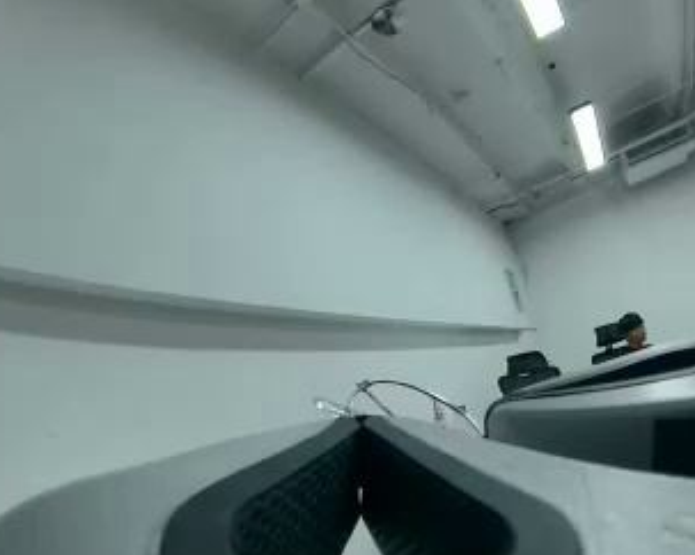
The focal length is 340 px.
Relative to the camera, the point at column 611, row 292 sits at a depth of 3.88 m.
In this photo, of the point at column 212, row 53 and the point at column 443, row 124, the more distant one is the point at column 443, row 124.
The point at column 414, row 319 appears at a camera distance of 2.12 m.
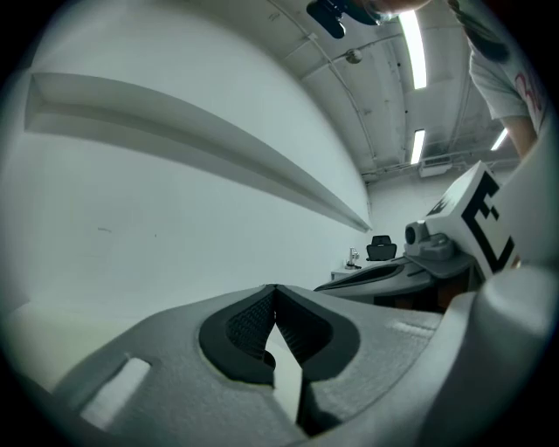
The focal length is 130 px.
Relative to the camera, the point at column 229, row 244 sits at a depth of 0.55 m.
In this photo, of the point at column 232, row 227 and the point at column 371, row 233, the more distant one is the point at column 371, row 233.
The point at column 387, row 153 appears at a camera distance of 2.68 m.
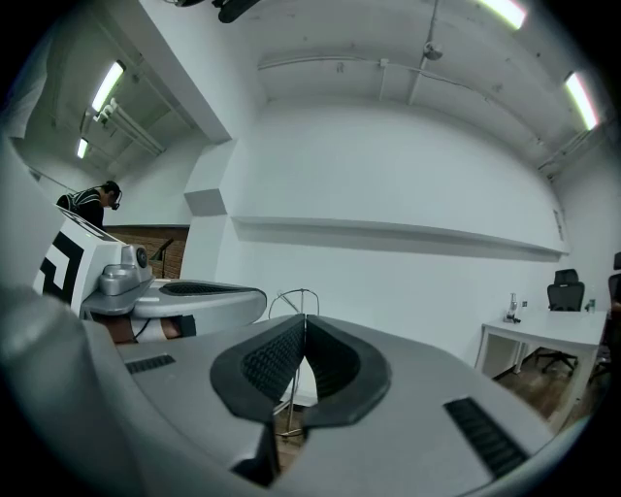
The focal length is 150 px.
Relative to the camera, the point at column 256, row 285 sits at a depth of 1.04 m.
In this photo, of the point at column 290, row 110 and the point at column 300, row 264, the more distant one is the point at column 290, row 110.
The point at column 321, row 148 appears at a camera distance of 1.06 m.
